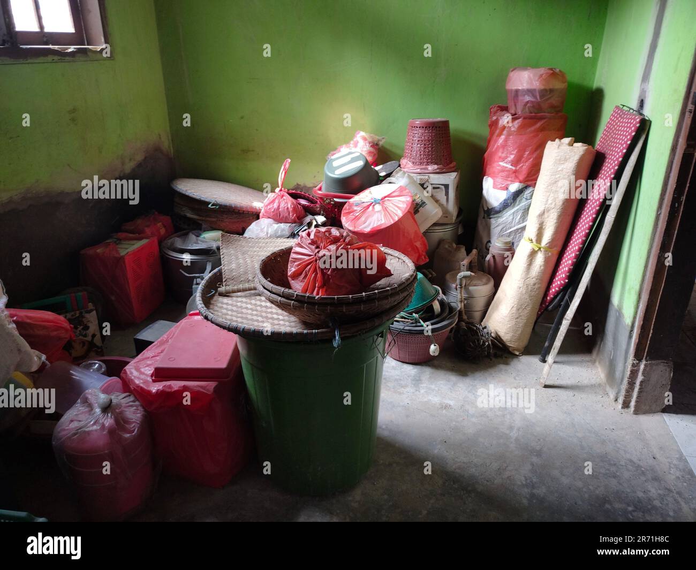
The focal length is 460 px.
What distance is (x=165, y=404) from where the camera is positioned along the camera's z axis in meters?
1.77

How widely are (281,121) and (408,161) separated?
1142 mm

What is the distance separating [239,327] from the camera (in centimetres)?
150

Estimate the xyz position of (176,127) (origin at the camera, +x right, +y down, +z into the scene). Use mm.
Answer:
(-1444, -1329, 3893)

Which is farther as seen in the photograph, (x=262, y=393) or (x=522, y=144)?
(x=522, y=144)

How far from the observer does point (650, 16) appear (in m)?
2.36

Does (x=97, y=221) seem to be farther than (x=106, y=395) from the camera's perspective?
Yes

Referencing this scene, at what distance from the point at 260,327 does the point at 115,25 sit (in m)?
2.89

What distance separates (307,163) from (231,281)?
2262mm

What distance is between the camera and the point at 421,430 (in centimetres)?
226

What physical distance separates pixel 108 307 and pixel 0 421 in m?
1.30

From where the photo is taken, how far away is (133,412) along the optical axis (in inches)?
70.0

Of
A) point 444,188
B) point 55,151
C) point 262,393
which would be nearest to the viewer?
point 262,393

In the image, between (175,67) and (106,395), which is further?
(175,67)

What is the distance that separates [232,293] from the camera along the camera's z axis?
1.78 m

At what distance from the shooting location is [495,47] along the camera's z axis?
3371 millimetres

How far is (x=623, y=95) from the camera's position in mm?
2680

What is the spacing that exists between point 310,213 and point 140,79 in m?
1.65

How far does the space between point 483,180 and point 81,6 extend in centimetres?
301

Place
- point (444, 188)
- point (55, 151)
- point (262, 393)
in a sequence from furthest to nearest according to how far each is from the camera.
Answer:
point (444, 188)
point (55, 151)
point (262, 393)

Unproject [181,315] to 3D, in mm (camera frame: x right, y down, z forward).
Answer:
(-1194, 219, 3303)

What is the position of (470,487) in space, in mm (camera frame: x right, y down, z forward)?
(516, 852, 1937)

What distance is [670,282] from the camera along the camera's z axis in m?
2.09
